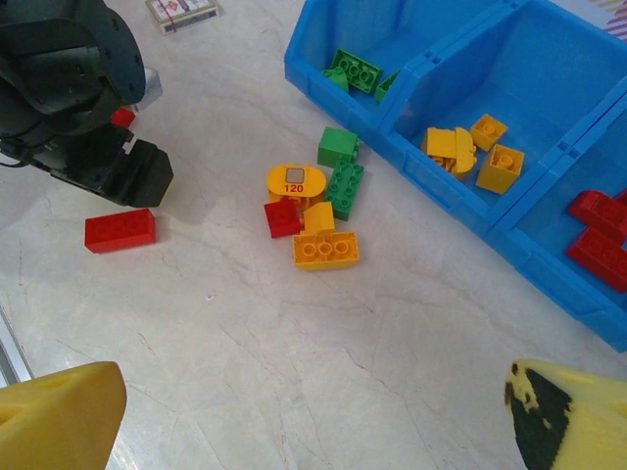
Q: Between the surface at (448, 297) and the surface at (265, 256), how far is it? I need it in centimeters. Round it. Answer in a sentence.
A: From the surface at (265, 256) to the surface at (448, 297) it is 19 cm.
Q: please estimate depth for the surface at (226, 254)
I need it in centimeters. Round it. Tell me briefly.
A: The surface at (226, 254) sits 40 cm from the camera.
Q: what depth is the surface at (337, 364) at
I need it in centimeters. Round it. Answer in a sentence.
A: The surface at (337, 364) lies at roughly 35 cm from the camera.
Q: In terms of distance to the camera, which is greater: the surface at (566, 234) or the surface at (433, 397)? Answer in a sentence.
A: Depth comparison of the surface at (566, 234) and the surface at (433, 397): the farther is the surface at (566, 234).
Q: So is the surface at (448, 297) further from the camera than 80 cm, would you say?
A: no
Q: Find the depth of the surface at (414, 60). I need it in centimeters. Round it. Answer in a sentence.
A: In camera coordinates, the surface at (414, 60) has a depth of 38 cm.
